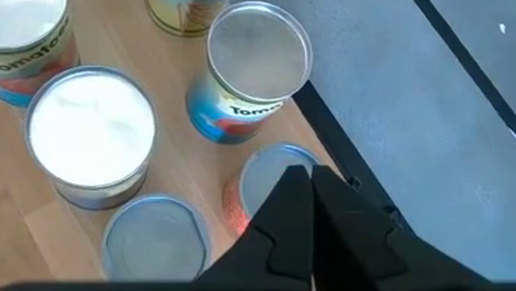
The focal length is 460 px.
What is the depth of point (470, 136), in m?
1.664
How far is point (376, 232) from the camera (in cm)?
7.4
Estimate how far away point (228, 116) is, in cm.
30.6
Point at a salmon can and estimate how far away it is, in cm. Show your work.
Position in the image: (91, 112)
Endpoints: (44, 171), (147, 98)
Span in the image = sqrt((147 - 44)^2 + (171 - 98)^2) = 126 px
Real span: about 6.4 cm
Depth = focal length * real span / span in the image = 460 * 6.4 / 126 = 23.4 cm
